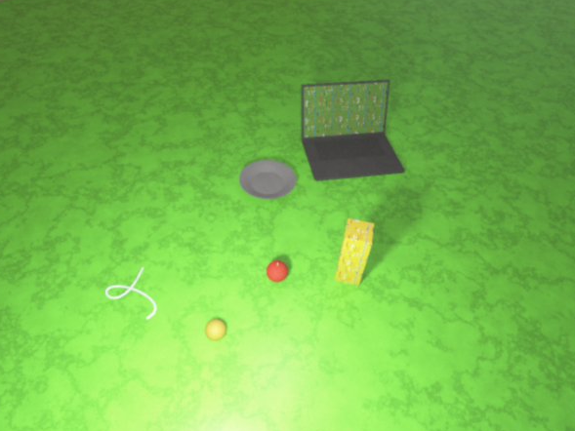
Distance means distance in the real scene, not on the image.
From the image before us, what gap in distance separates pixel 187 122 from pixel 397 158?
0.857 metres

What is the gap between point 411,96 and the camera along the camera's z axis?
1.981 meters

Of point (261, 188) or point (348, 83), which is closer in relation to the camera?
point (261, 188)

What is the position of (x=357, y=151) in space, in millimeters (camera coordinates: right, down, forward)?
(273, -249, 1665)

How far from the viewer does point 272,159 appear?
1628 millimetres

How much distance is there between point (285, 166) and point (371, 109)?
43.4cm

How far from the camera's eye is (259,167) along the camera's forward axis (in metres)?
1.574

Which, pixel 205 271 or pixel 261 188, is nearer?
pixel 205 271

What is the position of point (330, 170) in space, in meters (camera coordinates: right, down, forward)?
(0.159, -0.168, 1.586)

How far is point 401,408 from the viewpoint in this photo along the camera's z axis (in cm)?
103.8

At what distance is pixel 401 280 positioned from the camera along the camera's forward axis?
50.65 inches

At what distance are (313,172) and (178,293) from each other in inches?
26.01

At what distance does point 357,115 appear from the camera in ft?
5.566

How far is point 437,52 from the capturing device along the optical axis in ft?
7.512

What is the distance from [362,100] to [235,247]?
787 mm

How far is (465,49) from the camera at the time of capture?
2.329 m
